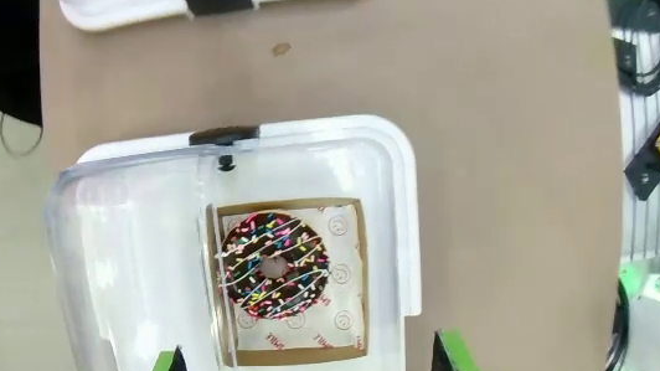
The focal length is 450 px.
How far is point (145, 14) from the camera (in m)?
0.351
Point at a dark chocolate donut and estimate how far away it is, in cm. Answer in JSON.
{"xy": [274, 256], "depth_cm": 36.3}
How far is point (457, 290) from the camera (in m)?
0.412
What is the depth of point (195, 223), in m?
0.393
